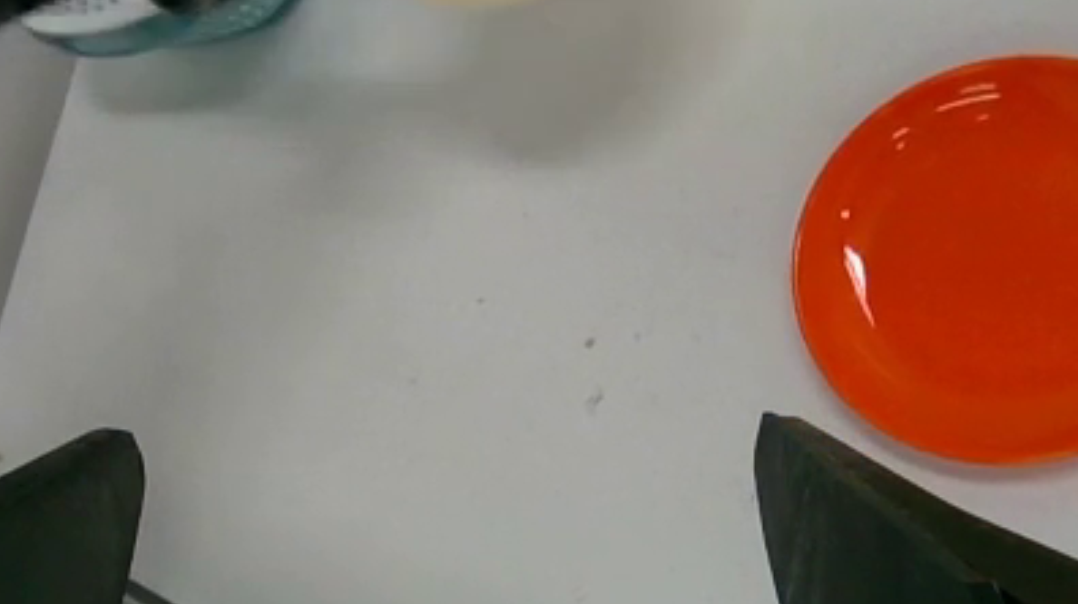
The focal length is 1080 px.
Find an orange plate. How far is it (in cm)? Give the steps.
Location: (1024, 259)
Edges: (1022, 55), (1022, 466)
Size in pixels = 466 - 55 = 411 px
Actual size ~ 14.8 cm
Depth = focal length * actual size / size in pixels = 1080 * 14.8 / 411 = 38.9 cm
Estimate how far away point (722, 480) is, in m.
0.44
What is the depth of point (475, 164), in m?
0.55
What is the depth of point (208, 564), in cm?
61.9
